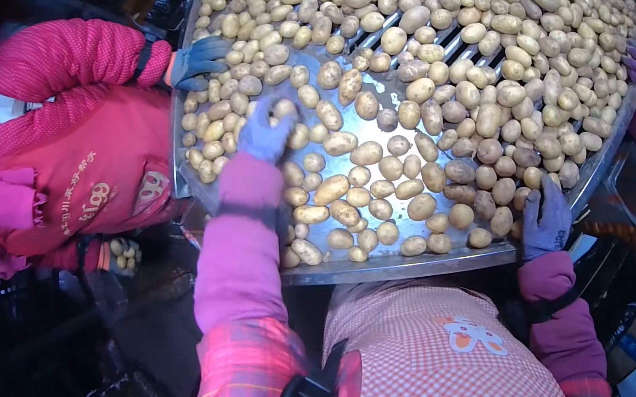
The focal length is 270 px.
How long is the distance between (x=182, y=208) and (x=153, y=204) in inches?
3.82

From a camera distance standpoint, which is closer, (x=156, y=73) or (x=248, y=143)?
(x=248, y=143)

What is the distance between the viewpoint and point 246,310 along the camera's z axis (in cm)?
26.2

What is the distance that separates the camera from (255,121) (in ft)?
1.226

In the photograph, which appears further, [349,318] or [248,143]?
[349,318]

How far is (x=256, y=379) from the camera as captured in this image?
0.182 meters

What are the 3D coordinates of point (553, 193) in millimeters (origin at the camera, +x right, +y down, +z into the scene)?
(337, -13, 274)

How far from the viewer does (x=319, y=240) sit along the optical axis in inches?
19.29

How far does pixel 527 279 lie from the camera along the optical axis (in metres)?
0.284

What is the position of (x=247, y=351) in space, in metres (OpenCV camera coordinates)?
(-0.069, 0.136, 0.207)

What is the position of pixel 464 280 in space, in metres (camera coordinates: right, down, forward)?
(0.382, 0.217, 0.598)

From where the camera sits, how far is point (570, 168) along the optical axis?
0.296 meters

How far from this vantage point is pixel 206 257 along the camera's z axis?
29.3 centimetres

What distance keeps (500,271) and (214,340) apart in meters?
0.761

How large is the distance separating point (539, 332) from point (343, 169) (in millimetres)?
421

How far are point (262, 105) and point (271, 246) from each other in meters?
0.209

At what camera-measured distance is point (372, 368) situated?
185 mm

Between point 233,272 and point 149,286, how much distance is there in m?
2.068

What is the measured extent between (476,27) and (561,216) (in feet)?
1.137

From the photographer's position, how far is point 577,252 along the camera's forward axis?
1.903 feet
